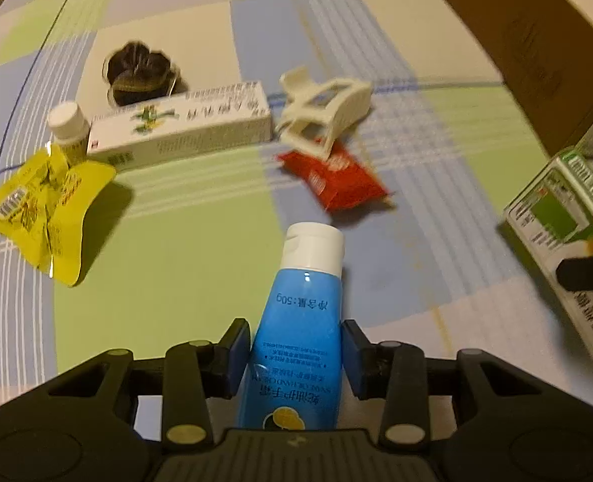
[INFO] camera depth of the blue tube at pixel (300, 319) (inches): 5.7
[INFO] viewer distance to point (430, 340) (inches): 7.6
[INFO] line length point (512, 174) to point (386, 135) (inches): 4.1
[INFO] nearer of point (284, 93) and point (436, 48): point (284, 93)
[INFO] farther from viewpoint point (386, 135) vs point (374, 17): point (374, 17)
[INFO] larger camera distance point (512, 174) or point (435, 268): point (512, 174)
